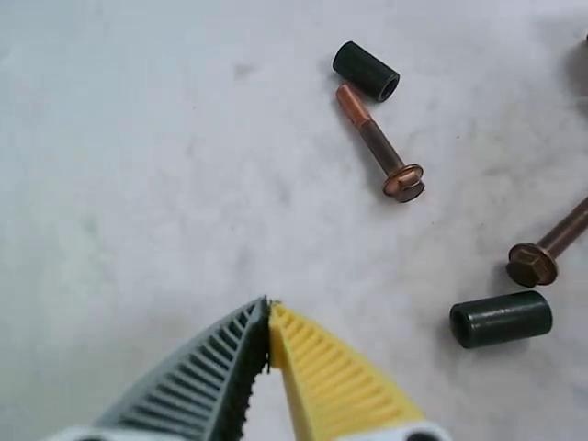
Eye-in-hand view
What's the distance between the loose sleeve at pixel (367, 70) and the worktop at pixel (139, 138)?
13.6 cm
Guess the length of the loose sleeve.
4.1 cm
